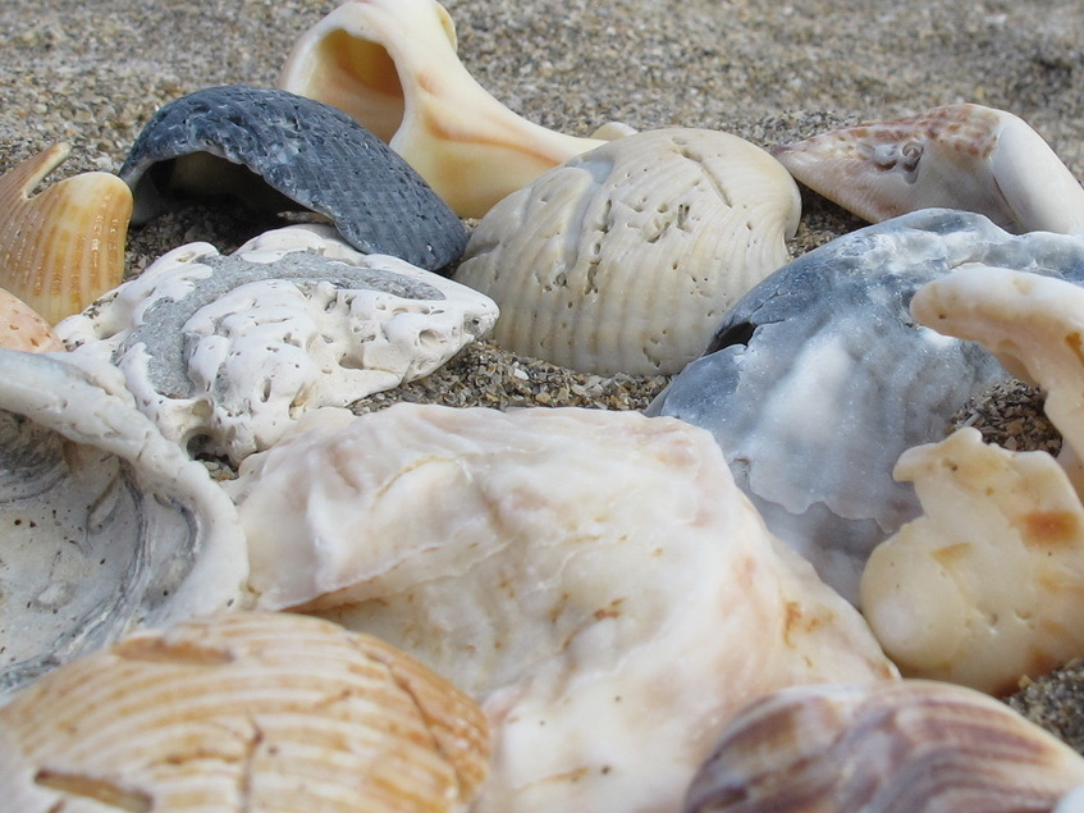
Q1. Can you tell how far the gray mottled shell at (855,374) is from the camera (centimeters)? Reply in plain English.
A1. The camera is 20.3 centimetres from the gray mottled shell at (855,374).

